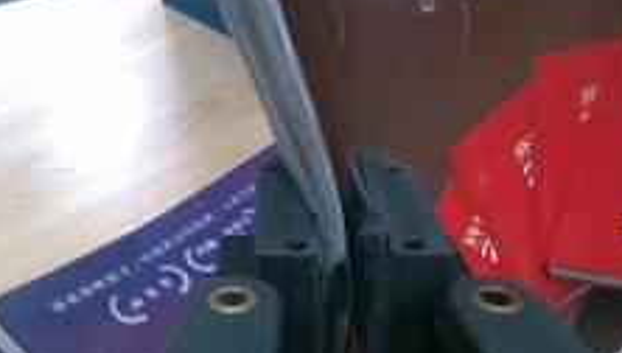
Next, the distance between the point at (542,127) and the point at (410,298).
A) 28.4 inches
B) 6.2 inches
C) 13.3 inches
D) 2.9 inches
D
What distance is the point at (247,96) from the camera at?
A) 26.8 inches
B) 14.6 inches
B
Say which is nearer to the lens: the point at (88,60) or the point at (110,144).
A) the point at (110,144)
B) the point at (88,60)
A
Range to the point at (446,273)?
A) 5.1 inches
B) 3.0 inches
B
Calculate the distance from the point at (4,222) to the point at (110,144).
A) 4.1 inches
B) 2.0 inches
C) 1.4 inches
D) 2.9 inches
D
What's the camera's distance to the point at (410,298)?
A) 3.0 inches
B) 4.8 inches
A
